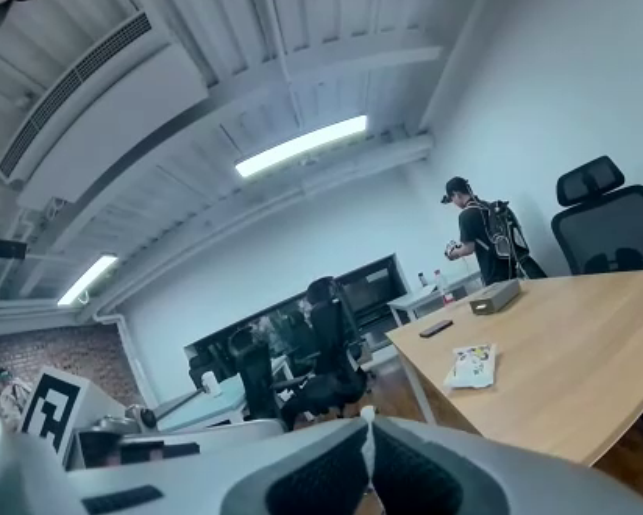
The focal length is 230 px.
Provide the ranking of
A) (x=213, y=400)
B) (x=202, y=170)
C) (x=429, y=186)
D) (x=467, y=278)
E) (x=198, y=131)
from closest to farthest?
(x=213, y=400), (x=198, y=131), (x=467, y=278), (x=202, y=170), (x=429, y=186)

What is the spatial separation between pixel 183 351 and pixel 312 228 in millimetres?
2762

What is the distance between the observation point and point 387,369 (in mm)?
2629

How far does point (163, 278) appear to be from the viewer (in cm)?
358.3

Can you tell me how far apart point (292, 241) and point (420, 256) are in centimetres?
182.0

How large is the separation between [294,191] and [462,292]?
95.46 inches

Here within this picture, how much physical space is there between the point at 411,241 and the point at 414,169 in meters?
1.020

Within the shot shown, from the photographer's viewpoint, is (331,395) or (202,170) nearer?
(331,395)

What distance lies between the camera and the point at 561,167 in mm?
1123

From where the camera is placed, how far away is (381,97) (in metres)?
2.565

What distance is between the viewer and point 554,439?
0.506 feet

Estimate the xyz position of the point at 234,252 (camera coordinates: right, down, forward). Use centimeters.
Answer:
(-126.4, -10.0, 348.9)

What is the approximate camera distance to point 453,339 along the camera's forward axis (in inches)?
27.92

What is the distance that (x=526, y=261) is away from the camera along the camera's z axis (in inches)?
48.99

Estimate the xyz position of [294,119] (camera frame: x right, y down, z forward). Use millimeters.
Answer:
(-328, -1501, 2513)

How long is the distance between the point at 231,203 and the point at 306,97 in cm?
170.2

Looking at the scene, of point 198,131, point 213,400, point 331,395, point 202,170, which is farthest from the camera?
point 202,170

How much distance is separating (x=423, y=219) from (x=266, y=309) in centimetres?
260.4

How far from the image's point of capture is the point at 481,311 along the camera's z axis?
2.644ft

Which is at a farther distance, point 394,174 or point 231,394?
point 394,174

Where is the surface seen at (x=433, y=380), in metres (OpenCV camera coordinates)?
(0.281, 0.310, 0.503)

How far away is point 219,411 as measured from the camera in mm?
1170

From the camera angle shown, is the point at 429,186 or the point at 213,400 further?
the point at 429,186
